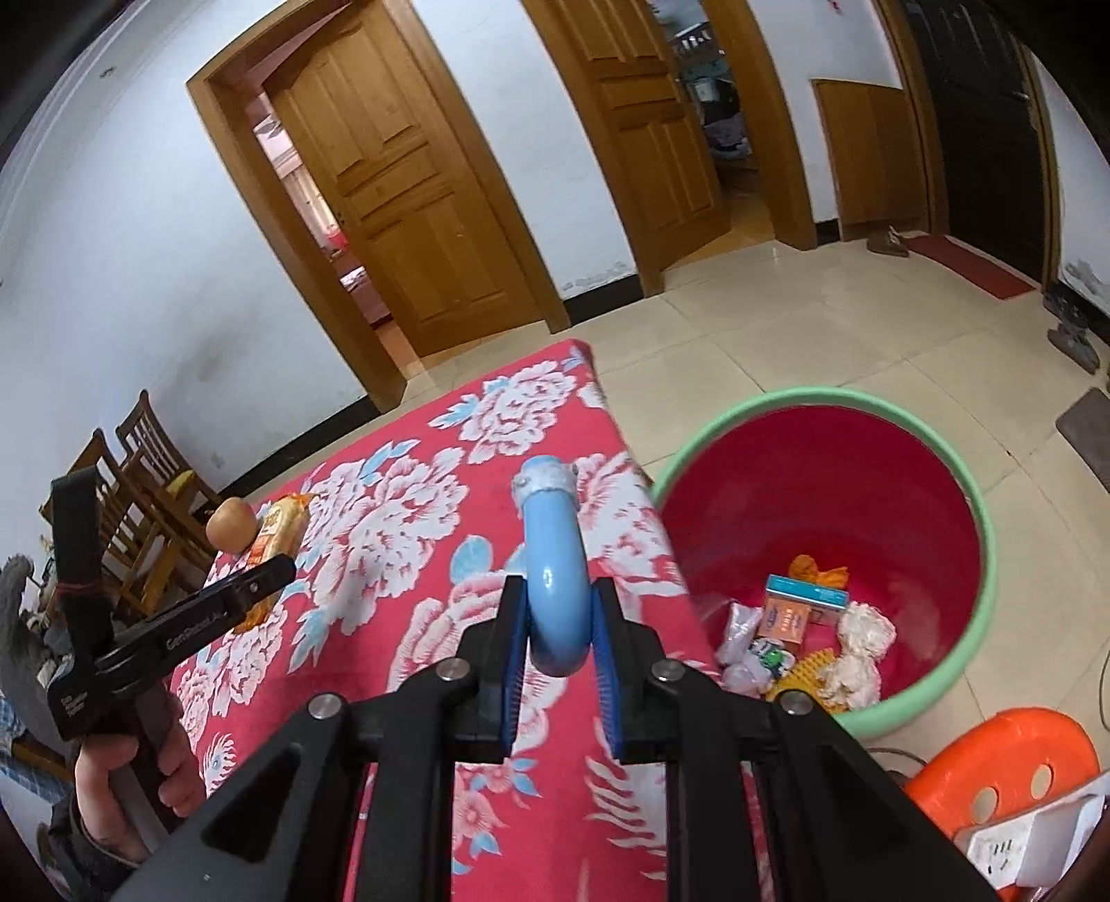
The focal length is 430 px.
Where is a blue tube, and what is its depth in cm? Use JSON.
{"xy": [560, 606], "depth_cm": 10.9}
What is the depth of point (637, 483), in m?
0.260
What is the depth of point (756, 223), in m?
2.047
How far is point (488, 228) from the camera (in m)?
1.630
